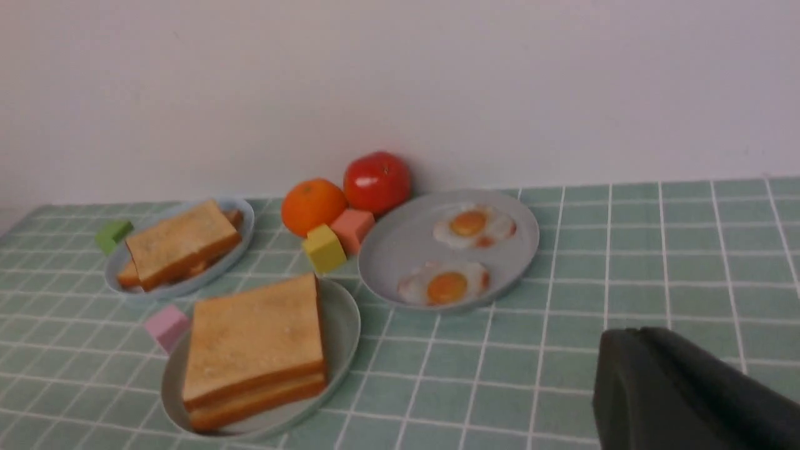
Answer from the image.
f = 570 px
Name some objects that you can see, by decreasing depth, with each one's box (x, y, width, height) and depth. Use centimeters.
1. green cube: [95, 220, 39, 36], 72.7 cm
2. sandwich: [117, 209, 127, 80], 67.1 cm
3. sandwich: [126, 199, 116, 93], 65.7 cm
4. orange fruit: [281, 178, 67, 60], 63.5 cm
5. gray plate: [358, 190, 181, 122], 62.0 cm
6. pink cube: [331, 209, 43, 47], 60.9 cm
7. fried egg: [433, 204, 83, 45], 60.5 cm
8. yellow cube: [302, 224, 45, 49], 59.5 cm
9. pink cube: [144, 304, 46, 50], 55.2 cm
10. fried egg: [398, 261, 92, 45], 54.6 cm
11. gray plate: [161, 279, 200, 160], 53.7 cm
12. sandwich: [182, 272, 146, 160], 47.9 cm

